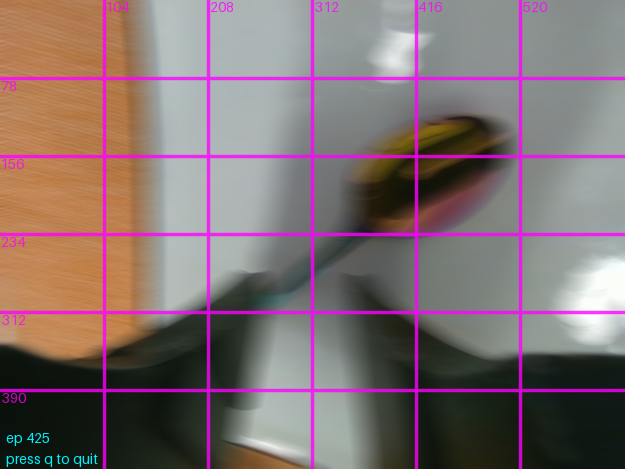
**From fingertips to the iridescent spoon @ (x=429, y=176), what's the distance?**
2.4 inches

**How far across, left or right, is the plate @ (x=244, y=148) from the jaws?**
Left: 0.9 inches

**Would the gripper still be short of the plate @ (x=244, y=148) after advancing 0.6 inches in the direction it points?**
Yes

